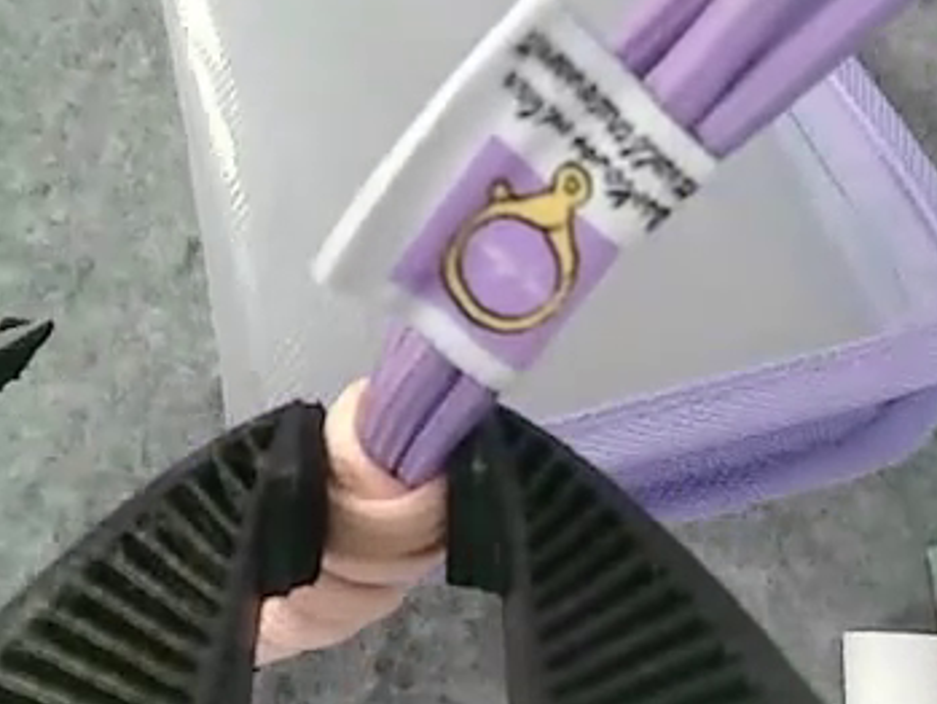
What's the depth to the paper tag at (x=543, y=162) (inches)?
4 in

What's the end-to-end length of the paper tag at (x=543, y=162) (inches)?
1 in

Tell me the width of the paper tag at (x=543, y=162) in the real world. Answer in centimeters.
2 cm

